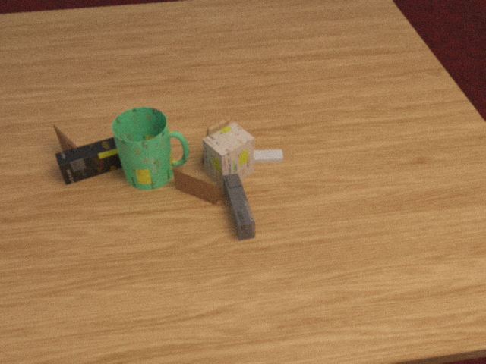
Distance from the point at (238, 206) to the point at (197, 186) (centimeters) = 8.6 cm
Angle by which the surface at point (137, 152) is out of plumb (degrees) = 1 degree
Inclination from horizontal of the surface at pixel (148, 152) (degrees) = 89 degrees
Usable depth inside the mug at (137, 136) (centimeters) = 10.9 cm
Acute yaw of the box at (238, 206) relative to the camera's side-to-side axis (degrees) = 76 degrees
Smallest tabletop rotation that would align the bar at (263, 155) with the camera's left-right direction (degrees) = 3 degrees
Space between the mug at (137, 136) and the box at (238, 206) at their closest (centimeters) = 7.2 cm
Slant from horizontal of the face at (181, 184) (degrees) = 90 degrees
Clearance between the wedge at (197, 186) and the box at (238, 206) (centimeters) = 0.5 cm
